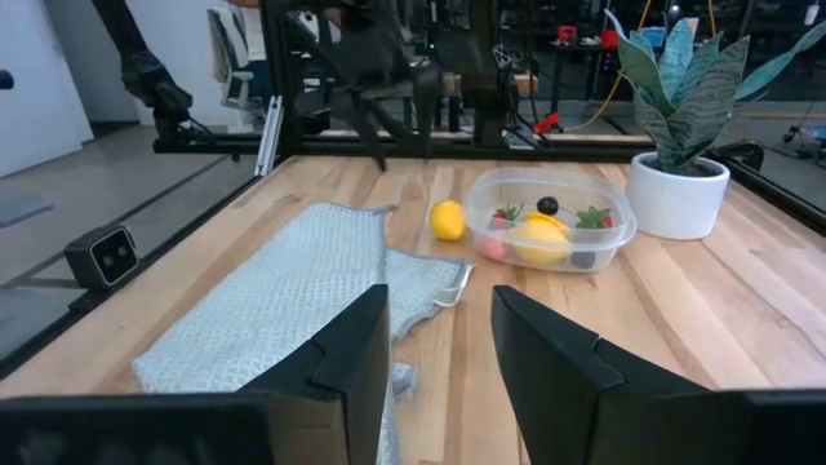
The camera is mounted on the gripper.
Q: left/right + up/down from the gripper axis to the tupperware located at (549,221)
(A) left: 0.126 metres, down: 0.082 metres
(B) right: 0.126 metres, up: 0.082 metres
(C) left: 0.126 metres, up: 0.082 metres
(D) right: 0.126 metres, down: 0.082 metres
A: (D) right: 0.126 metres, down: 0.082 metres
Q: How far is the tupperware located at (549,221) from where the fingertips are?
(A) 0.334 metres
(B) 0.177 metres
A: (A) 0.334 metres
